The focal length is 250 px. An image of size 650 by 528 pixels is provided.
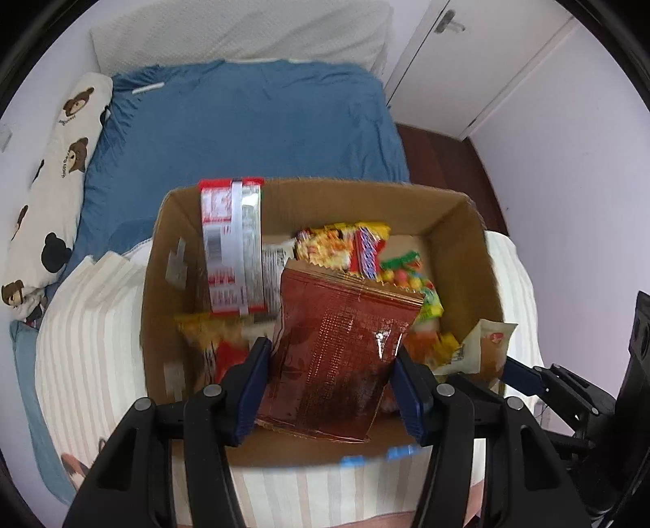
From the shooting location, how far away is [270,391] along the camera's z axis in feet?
0.32

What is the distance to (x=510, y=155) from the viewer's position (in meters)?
1.19

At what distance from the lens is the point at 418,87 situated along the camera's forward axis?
111.2 centimetres

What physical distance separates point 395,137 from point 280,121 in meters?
0.42

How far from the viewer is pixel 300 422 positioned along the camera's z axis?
9.7 cm

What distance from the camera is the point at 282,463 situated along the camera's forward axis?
0.14 meters

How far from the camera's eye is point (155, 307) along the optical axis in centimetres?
17.8

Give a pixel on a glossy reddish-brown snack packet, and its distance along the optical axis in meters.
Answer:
[341,352], 0.097 meters

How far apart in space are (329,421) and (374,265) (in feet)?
0.61

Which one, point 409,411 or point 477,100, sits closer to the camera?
point 409,411

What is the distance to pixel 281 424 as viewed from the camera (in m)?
0.10

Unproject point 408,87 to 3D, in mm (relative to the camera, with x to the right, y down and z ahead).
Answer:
(499, -1066, 1118)

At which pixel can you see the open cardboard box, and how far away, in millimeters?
(158, 291), 186 millimeters

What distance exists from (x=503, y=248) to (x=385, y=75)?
4.047ft

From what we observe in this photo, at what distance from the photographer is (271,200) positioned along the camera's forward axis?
22.6 cm

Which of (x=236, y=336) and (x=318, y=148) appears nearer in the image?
(x=236, y=336)

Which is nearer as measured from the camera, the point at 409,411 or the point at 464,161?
the point at 409,411

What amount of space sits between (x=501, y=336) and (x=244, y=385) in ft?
0.49

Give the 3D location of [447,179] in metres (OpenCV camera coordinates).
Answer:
(0.805, -0.584, 1.405)
